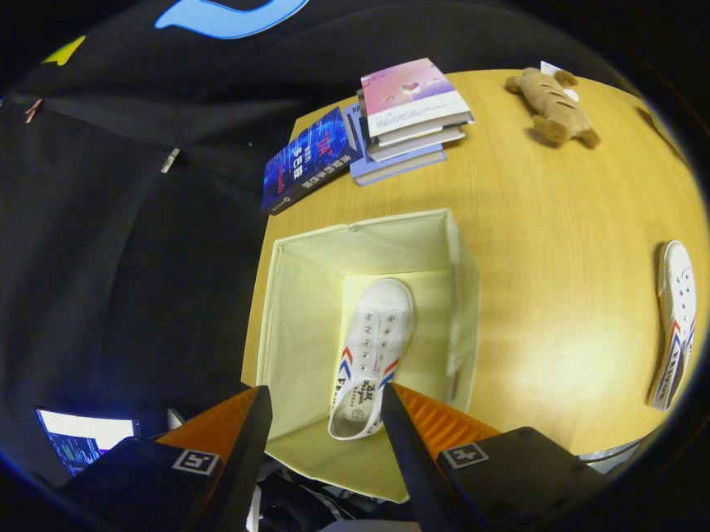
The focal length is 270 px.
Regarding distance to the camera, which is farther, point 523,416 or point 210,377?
point 210,377

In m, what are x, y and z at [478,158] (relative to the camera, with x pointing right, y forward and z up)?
(0.201, 0.370, 0.199)

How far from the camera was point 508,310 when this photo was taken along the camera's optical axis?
0.974 ft

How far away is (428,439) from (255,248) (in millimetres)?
992

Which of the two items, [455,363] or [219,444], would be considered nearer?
[219,444]

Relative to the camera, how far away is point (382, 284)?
36.5 centimetres

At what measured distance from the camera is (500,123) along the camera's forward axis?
0.358 metres

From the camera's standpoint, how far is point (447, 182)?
390mm

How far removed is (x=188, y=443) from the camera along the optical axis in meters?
0.065

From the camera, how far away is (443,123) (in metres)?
0.329

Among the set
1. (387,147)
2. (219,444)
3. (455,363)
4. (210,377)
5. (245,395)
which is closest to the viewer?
(219,444)

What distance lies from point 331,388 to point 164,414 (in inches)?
32.16

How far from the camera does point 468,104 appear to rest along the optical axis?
0.403 metres

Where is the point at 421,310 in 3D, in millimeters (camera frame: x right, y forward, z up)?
(89, 344, -66)

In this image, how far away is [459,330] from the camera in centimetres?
17.5

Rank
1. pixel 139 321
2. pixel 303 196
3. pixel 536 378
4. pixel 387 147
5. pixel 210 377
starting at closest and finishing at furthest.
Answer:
pixel 536 378 → pixel 387 147 → pixel 303 196 → pixel 139 321 → pixel 210 377

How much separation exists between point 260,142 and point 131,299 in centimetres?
79.3

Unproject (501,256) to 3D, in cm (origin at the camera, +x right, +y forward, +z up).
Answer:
(19.4, 32.0, 1.8)

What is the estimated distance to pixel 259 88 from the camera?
625 millimetres

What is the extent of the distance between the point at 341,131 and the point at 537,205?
14.18 inches

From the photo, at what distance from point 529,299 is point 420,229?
19.0 centimetres

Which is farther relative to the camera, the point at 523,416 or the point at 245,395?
the point at 523,416

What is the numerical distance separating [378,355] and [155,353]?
82.0 cm
